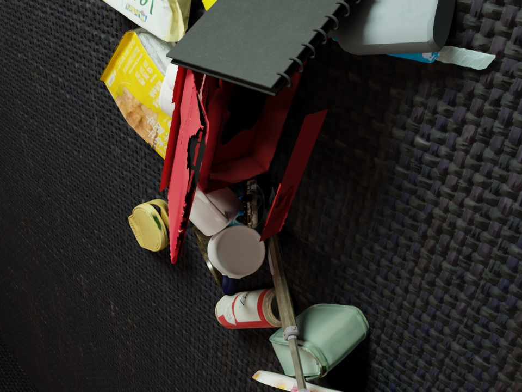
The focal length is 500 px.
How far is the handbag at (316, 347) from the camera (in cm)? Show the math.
Opposite edges: (282, 367), (360, 309)
Real size ≈ 14.7 cm
Size in pixels = √((360 − 282)² + (367 − 309)²) = 97 px
Depth = focal length × real size / size in pixels = 500 × 14.7 / 97 = 75.8 cm
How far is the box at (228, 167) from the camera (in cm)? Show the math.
Opposite edges: (179, 66), (179, 256)
Real size ≈ 24.1 cm
Size in pixels = 256 − 66 = 190 px
Depth = focal length × real size / size in pixels = 500 × 24.1 / 190 = 63.4 cm
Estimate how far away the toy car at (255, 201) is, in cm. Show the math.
Opposite edges: (253, 178), (253, 229)
Real size ≈ 7.9 cm
Size in pixels = 229 − 178 = 51 px
Depth = focal length × real size / size in pixels = 500 × 7.9 / 51 = 77.5 cm
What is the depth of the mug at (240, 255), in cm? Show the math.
Opposite edges: (211, 236), (235, 291)
Real size ≈ 9.7 cm
Size in pixels = √((235 − 211)² + (291 − 236)²) = 60 px
Depth = focal length × real size / size in pixels = 500 × 9.7 / 60 = 80.8 cm
